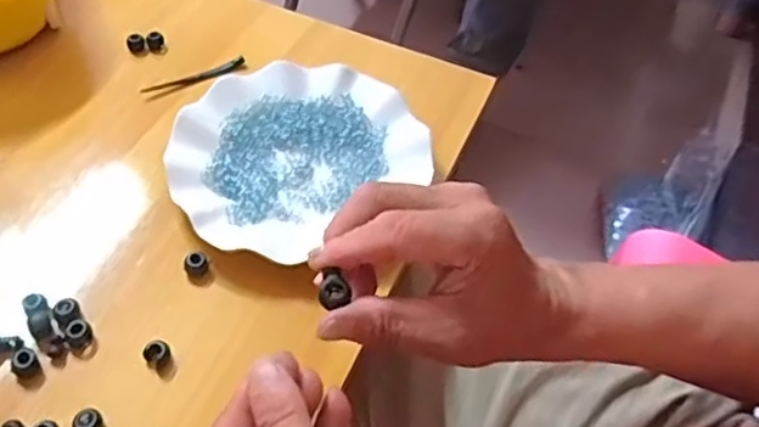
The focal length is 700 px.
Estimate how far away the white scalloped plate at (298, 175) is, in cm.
51.1
